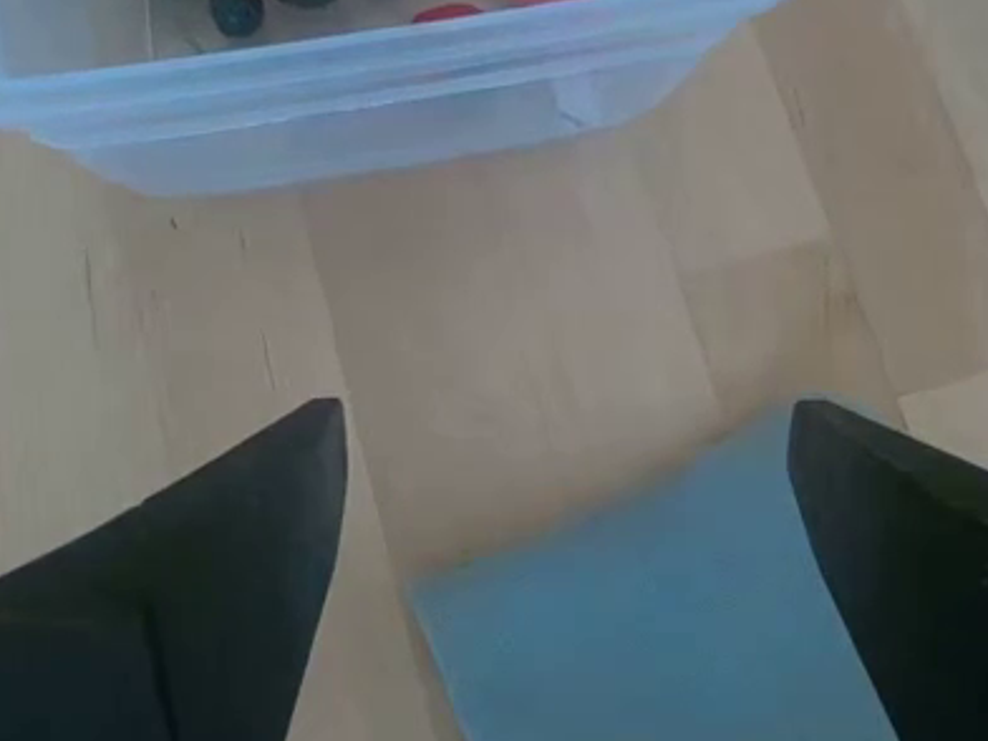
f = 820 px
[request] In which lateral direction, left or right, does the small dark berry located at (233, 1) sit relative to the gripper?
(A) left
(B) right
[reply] A
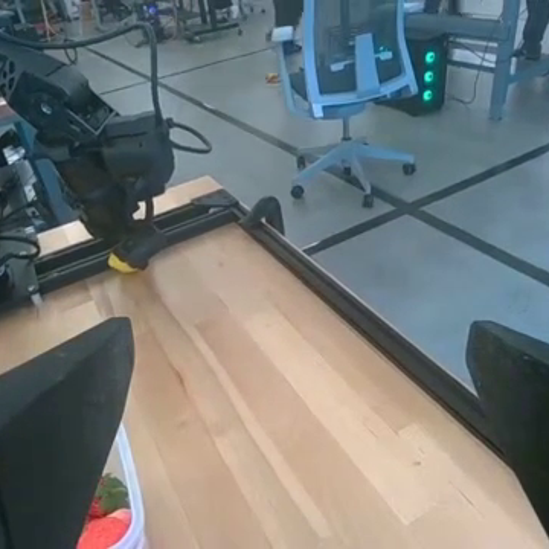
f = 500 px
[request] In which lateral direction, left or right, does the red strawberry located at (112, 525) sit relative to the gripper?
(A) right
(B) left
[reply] B
